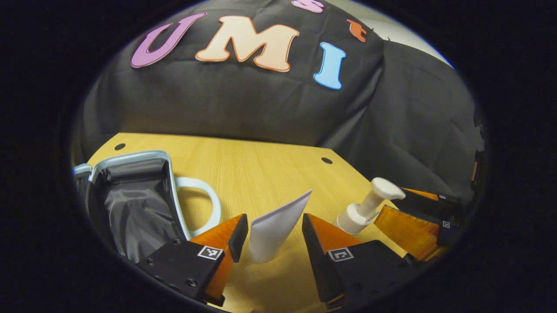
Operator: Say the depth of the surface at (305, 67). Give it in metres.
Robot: It's roughly 0.420 metres from the lens.
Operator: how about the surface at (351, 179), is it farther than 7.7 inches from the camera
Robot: yes
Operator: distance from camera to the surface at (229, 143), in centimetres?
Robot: 48.7 centimetres or so.
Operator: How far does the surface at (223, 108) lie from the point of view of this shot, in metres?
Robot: Depth: 0.436 metres.
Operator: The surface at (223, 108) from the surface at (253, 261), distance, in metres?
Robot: Close to 0.496 metres.
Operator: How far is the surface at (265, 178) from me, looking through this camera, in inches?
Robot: The surface at (265, 178) sits about 14.1 inches away.
